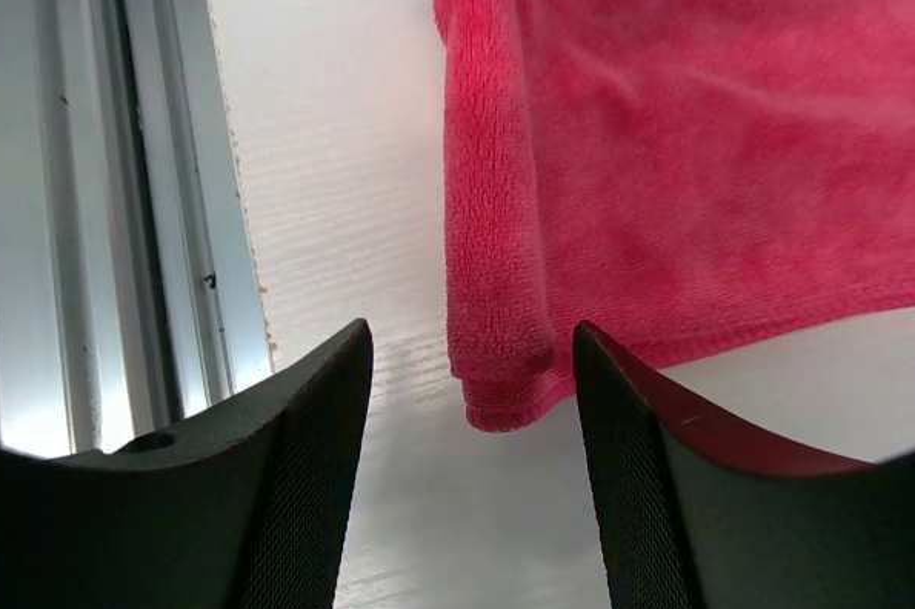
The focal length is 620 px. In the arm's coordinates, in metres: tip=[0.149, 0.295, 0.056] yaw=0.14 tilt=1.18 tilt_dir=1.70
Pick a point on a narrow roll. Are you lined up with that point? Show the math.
Narrow roll: at (480, 197)
Where the gripper would land if lowered vertically: (467, 324)
Gap right in the image ≈ 0.002 m
Gap up in the image ≈ 0.028 m
Image right, in the arm's axes = (cos(yaw), sin(yaw)) = (cos(0.14), sin(0.14)) = (0.990, 0.140)
Image up, in the arm's axes = (-sin(yaw), cos(yaw)) = (-0.140, 0.990)
Move = gap right × image right + gap up × image up = 0.002 × (0.990, 0.140) + 0.028 × (-0.140, 0.990) = (-0.002, 0.028) m
Goal = tip + move = (0.149, 0.295) + (-0.002, 0.028) = (0.147, 0.323) m
Distance to move = √((-0.002)² + 0.028²) = 0.028 m
Lined up (within 0.02 m)? 0.028 ≥ 0.02, so no
